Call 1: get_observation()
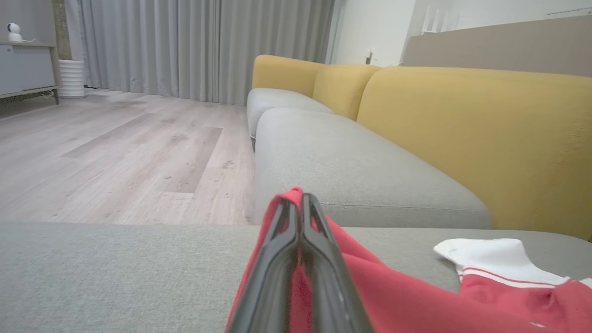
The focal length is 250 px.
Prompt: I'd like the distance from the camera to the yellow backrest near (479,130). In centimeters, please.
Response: 71.3 centimetres from the camera.

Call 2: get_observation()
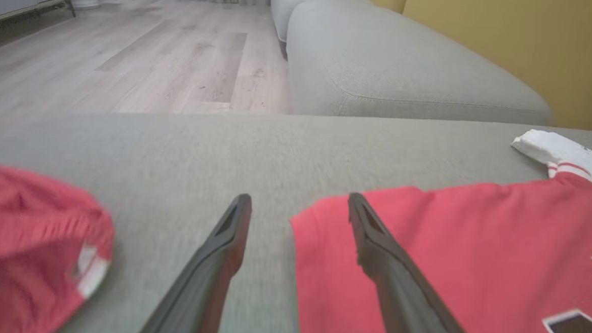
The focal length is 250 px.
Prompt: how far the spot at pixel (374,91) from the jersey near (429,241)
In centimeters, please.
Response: approx 38.6 centimetres

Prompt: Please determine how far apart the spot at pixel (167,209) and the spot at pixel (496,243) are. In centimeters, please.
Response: I'd say 23.6 centimetres.

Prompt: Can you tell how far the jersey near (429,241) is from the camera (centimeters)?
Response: Its depth is about 16.6 centimetres.

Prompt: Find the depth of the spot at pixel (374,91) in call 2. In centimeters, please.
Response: Estimated at 49.2 centimetres.

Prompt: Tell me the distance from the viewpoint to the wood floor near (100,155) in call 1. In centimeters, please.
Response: I'd say 130.5 centimetres.

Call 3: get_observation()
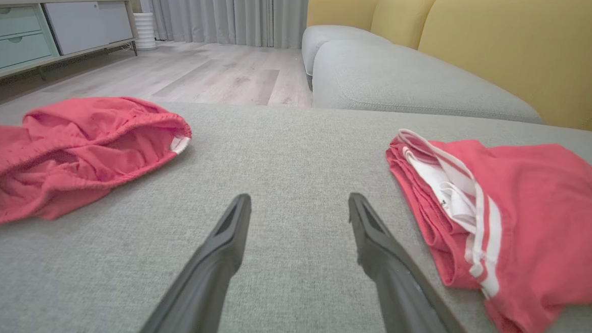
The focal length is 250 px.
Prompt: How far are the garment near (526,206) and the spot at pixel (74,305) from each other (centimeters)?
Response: Looks like 30.2 centimetres.

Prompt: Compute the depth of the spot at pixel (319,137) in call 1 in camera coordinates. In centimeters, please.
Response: 85.3 centimetres from the camera.

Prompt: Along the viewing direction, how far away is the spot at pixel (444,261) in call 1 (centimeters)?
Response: Somewhere near 29.6 centimetres.

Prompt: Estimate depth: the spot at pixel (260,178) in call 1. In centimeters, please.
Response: Approximately 75.0 centimetres.

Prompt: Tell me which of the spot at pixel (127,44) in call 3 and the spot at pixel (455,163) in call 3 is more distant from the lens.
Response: The spot at pixel (127,44) in call 3 is the farther one.

